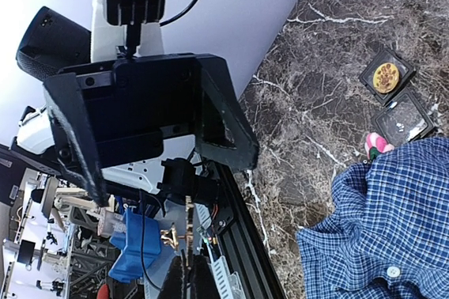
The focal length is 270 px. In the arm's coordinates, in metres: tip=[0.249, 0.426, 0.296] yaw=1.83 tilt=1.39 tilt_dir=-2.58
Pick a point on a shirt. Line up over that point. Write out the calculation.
Shirt: at (375, 258)
Spot straight below the gripper: (385, 273)
Gap right in the picture ≈ 0.010 m (measured in the arm's xy plane; from this camera angle, the point appears left of the landing spot)
Gap up in the picture ≈ 0.010 m
Picture right, in the arm's axes = (cos(yaw), sin(yaw)) = (cos(1.83), sin(1.83)) = (-0.256, 0.967)
Picture up, in the arm's axes = (-sin(yaw), cos(yaw)) = (-0.967, -0.256)
Move = gap right · picture right + gap up · picture up = 0.010 · (-0.256, 0.967) + 0.010 · (-0.967, -0.256) = (-0.012, 0.007) m
Goal = tip + move = (0.249, 0.426) + (-0.012, 0.007) = (0.237, 0.433) m
Length of the move = √((-0.012)² + 0.007²) = 0.014 m
Lined up already (within 0.02 m)? 0.014 < 0.02, so yes
